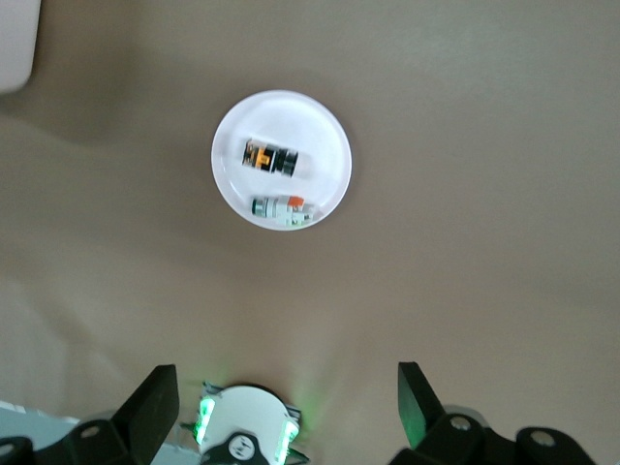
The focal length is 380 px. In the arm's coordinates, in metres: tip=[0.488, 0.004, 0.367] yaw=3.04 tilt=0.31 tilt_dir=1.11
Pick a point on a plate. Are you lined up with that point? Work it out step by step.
Plate: at (289, 120)
Spot straight below the gripper: (331, 169)
Error right in the picture ≈ -0.055 m
Error up in the picture ≈ 0.063 m
Picture right, in the arm's axes = (cos(yaw), sin(yaw)) = (cos(3.04), sin(3.04)) = (-0.995, 0.101)
Picture up, in the arm's axes = (-sin(yaw), cos(yaw)) = (-0.101, -0.995)
Move = error right × picture right + error up × picture up = -0.055 × (-0.995, 0.101) + 0.063 × (-0.101, -0.995) = (0.048, -0.068) m
New position = tip + move = (0.488, 0.004) + (0.048, -0.068) = (0.536, -0.064) m
Distance to move = √(0.048² + (-0.068)²) = 0.083 m
Lined up (within 0.02 m)? 0.083 ≥ 0.02, so no
